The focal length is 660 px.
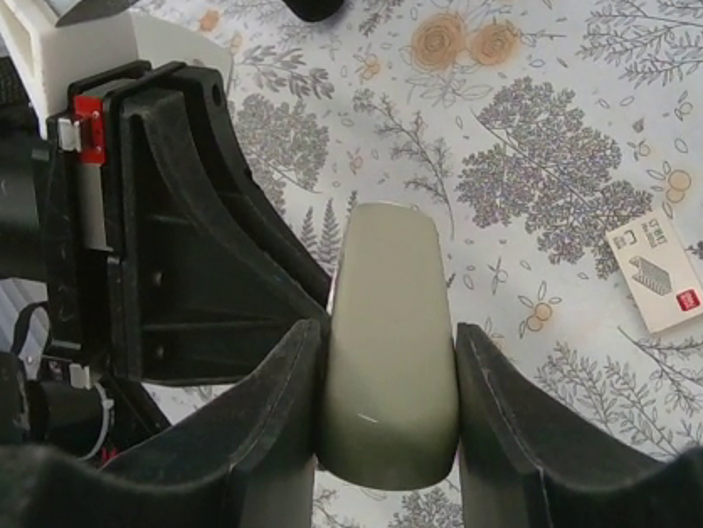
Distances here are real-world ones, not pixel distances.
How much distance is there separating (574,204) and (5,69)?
0.266 metres

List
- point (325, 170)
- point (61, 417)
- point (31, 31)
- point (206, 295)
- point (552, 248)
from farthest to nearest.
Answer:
point (61, 417) → point (325, 170) → point (552, 248) → point (206, 295) → point (31, 31)

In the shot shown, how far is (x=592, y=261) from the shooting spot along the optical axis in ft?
1.102

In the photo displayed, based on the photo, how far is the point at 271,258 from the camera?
24.0 cm

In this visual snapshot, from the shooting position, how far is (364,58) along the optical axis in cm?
45.1

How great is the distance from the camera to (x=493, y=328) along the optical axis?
1.194ft

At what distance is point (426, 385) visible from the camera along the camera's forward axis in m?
0.126

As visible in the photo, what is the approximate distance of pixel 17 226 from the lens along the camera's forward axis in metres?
0.217

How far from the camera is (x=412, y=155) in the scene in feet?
1.358

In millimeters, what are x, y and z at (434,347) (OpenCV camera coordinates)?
(17, 17, 136)

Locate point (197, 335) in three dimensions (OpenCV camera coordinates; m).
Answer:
(-0.053, 0.025, 0.234)

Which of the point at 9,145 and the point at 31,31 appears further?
the point at 9,145

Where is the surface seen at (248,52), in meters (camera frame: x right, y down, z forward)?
(-0.081, -0.166, 0.523)

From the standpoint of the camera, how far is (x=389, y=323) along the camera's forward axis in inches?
5.56

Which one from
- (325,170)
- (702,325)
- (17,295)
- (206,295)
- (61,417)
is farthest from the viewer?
(17,295)

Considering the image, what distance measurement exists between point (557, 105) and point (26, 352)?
0.491m

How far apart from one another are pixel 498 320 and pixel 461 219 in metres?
0.064

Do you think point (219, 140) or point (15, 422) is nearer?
point (219, 140)

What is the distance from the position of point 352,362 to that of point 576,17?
0.308m

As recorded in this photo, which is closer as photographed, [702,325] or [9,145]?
[9,145]

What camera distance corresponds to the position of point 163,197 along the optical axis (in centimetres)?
21.1

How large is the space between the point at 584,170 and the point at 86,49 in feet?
0.824

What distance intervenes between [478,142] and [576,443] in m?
0.326
